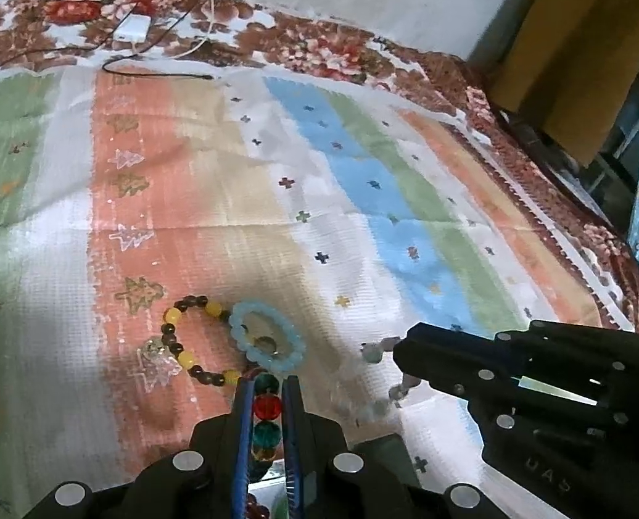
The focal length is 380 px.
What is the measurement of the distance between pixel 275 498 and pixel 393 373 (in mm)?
160

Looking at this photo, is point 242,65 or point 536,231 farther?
point 536,231

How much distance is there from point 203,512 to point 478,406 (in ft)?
0.377

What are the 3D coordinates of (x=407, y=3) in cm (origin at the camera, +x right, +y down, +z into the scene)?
(31.1, -82.7, 100.1)

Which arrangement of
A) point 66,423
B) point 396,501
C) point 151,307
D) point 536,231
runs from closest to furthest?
point 396,501 → point 66,423 → point 151,307 → point 536,231

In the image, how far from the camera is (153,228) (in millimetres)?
340

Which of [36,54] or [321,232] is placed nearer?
[321,232]

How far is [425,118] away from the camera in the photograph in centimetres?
90.7

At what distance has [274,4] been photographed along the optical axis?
2.876 feet

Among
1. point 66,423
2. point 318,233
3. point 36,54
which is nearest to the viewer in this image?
point 66,423

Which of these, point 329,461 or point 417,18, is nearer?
point 329,461

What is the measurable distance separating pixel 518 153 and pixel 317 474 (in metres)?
1.228

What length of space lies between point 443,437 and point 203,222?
0.312 meters

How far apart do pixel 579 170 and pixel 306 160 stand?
1.135 meters

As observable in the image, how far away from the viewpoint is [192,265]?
1.082ft

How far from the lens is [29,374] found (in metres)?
0.202

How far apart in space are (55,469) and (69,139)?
0.376 meters

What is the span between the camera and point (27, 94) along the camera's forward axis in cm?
40.3

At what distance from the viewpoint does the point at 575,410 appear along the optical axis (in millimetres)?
108

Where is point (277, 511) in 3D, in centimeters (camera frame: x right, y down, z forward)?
(-2.4, 17.1, 21.6)

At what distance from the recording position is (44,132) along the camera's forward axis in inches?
14.41

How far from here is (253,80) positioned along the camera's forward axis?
25.68 inches

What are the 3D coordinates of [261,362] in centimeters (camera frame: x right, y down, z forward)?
(-4.5, 8.1, 28.9)
